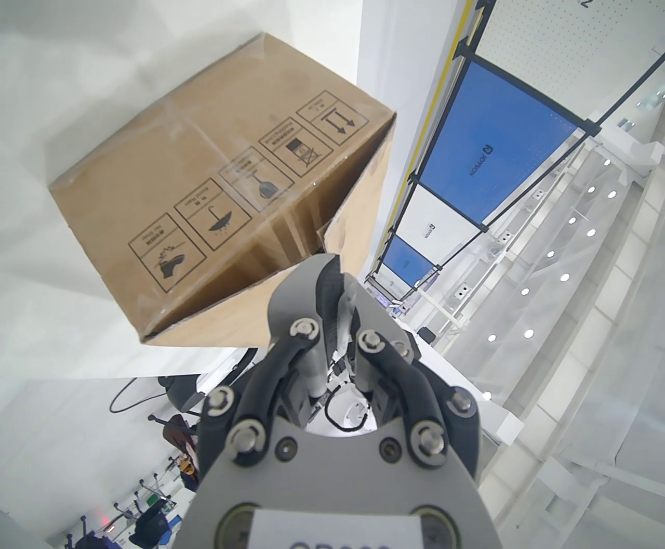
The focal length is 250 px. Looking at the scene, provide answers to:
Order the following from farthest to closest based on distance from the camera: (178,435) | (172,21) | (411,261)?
1. (411,261)
2. (178,435)
3. (172,21)

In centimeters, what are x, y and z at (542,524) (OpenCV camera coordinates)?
(297.7, 367.9, 316.1)

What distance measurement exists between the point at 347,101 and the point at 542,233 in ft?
24.10

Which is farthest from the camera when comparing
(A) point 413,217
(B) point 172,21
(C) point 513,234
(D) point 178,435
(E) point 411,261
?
(C) point 513,234

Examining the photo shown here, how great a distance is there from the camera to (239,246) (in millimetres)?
159

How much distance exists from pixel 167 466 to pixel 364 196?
15.371ft

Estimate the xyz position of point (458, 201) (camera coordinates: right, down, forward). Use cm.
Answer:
(134.7, -82.0, 278.4)

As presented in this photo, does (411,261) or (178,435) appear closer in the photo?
(178,435)

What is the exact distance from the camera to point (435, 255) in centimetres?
379.2

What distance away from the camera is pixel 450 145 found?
239.3cm

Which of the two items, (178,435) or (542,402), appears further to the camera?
(542,402)

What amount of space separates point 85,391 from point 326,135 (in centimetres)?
217.8

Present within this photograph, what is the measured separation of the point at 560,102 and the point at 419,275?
310.2 centimetres

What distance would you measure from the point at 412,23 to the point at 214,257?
71.41 inches

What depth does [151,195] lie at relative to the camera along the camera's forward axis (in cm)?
17.0

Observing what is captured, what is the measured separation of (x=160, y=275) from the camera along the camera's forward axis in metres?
0.15

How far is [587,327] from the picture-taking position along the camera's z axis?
4.12 meters

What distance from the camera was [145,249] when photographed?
15.8 centimetres

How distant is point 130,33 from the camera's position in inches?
6.14

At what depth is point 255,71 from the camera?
0.683 ft

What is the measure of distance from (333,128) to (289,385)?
182mm

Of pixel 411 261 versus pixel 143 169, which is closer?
pixel 143 169

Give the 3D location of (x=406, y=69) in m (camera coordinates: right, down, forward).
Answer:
(0.424, -1.310, 1.530)
